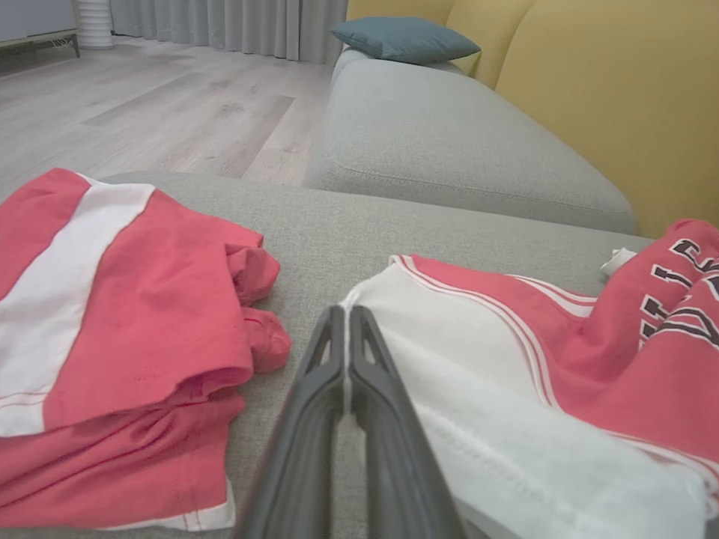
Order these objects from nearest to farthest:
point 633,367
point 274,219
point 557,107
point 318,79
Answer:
1. point 633,367
2. point 274,219
3. point 557,107
4. point 318,79

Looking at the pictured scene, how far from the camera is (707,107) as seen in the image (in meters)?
0.566

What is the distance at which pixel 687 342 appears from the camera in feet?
0.584

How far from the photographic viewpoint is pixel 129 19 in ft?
10.047

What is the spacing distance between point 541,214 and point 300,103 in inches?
72.14

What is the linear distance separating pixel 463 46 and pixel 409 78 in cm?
64.2

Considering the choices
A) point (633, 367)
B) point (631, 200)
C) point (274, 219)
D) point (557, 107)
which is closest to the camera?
point (633, 367)

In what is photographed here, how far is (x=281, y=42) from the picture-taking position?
319.2 cm

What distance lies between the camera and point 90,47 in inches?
98.72

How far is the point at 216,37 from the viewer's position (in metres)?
3.164

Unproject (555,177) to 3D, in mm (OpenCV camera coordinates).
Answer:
(321, -150, 614)

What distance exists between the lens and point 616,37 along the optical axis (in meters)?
0.813

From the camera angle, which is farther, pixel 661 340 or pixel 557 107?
pixel 557 107

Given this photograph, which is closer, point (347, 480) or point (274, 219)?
point (347, 480)

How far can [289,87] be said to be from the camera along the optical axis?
7.798ft

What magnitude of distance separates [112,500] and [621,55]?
106.6cm

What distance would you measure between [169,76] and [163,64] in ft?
1.259

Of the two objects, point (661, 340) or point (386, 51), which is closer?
point (661, 340)

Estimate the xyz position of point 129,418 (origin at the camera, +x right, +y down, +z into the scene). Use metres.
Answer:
(-0.094, 0.061, 0.141)

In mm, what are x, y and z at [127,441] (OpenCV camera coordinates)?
(-90, 67, 134)

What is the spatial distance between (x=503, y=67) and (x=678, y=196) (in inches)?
40.12

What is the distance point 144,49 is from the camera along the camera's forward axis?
2722 mm

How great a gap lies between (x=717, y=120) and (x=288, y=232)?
66.8 cm
